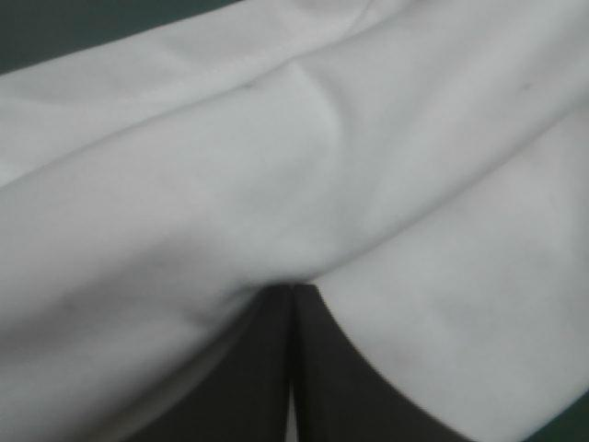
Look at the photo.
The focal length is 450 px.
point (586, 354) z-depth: 15.5 cm.
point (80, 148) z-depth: 11.3 cm.
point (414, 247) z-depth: 14.3 cm.
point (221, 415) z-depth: 6.4 cm.
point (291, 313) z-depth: 10.0 cm.
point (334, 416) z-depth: 6.4 cm.
